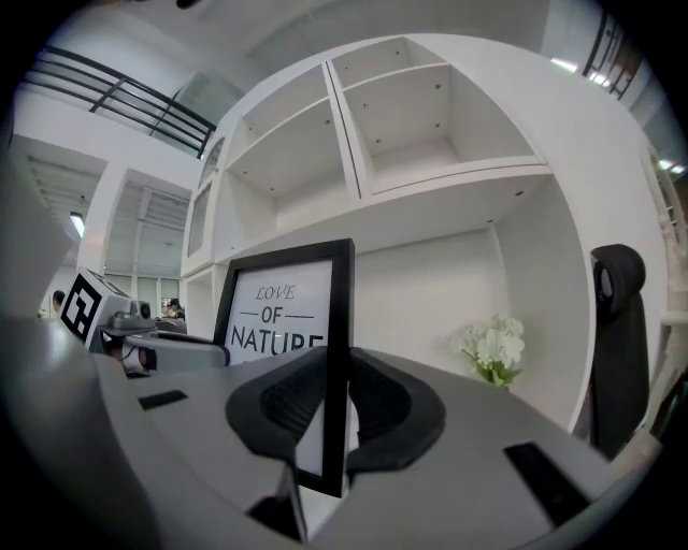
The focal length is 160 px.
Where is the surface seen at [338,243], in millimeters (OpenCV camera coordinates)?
(-4, -23, 130)

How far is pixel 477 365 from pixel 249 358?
37.0 centimetres

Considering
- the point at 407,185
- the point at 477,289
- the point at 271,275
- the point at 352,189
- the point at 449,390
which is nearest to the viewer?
the point at 449,390

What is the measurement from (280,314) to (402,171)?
1.667 ft

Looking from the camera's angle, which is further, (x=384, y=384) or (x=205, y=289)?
(x=205, y=289)

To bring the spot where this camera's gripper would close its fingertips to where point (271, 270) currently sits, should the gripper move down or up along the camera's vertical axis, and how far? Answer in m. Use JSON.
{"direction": "up", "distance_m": 0.054}

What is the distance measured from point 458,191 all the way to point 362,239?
0.20 m

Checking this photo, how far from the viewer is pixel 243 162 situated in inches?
16.11

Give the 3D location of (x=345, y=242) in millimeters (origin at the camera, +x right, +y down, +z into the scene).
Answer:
(2, -24, 129)

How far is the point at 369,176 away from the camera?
0.731 ft

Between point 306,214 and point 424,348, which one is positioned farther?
point 306,214

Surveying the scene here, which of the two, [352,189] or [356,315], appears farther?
[356,315]

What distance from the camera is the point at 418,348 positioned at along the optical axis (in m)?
0.38

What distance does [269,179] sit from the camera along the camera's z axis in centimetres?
51.7

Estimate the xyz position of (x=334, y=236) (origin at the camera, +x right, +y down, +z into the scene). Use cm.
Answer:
(-1.6, -6.7, 30.9)

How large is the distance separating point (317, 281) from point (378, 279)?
33.5 cm

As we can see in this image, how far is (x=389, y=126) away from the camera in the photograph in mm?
353

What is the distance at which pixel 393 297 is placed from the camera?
1.375 feet

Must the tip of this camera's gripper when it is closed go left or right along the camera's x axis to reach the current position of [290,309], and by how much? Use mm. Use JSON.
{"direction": "left", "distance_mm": 36}

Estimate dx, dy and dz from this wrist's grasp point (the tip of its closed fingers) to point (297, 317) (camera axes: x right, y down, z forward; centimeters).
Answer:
(-3.0, -1.6, 1.8)

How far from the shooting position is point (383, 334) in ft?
1.38

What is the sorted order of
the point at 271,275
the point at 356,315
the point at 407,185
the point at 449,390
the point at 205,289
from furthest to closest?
1. the point at 205,289
2. the point at 356,315
3. the point at 407,185
4. the point at 271,275
5. the point at 449,390

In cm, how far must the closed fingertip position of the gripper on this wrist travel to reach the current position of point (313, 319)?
2.7

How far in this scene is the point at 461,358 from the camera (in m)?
0.33

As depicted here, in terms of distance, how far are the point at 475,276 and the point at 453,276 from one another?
0.06 metres

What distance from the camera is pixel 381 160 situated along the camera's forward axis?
1.498 feet

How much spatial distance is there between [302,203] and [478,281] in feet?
2.00
